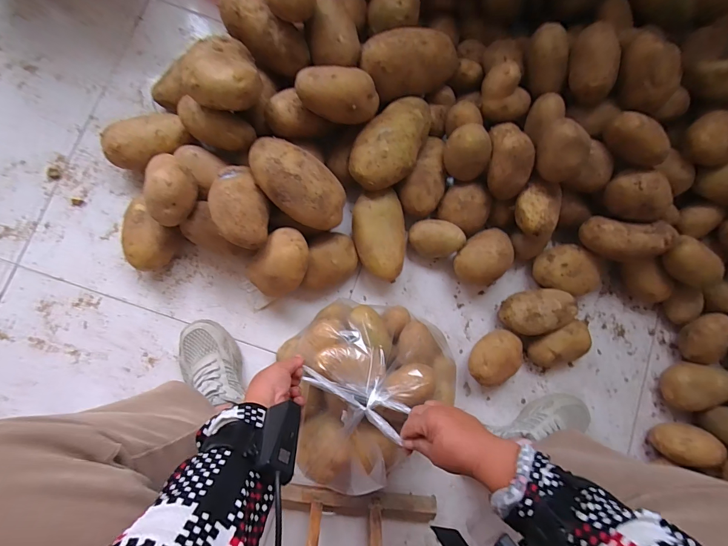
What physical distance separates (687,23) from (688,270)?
0.43 meters

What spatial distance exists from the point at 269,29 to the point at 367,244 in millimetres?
389

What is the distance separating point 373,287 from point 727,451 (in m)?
0.70

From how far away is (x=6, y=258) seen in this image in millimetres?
665

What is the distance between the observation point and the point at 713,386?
2.149 ft

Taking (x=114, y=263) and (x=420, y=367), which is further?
(x=114, y=263)

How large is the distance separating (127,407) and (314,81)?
514 mm

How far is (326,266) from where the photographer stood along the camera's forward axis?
2.063 feet

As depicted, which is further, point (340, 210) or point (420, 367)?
point (340, 210)

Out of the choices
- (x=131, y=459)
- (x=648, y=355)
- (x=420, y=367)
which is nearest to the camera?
(x=131, y=459)

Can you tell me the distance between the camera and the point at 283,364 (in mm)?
461

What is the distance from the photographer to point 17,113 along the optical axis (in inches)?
27.35

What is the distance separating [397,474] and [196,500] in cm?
47.1

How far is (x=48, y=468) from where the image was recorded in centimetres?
26.0

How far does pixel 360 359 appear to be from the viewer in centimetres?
52.0

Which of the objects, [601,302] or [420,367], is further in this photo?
[601,302]

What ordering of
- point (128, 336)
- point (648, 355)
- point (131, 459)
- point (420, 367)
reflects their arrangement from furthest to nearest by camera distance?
point (648, 355)
point (128, 336)
point (420, 367)
point (131, 459)

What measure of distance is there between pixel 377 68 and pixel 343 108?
11.3 cm

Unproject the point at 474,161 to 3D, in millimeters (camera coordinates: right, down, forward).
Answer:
(192, -195, 619)

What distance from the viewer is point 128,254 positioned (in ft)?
2.00

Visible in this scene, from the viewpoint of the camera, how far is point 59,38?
0.73 m

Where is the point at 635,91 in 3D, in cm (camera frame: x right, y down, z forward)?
(44.6, -29.9, 58.5)

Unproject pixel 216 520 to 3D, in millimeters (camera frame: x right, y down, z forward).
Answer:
(-112, 189, 271)
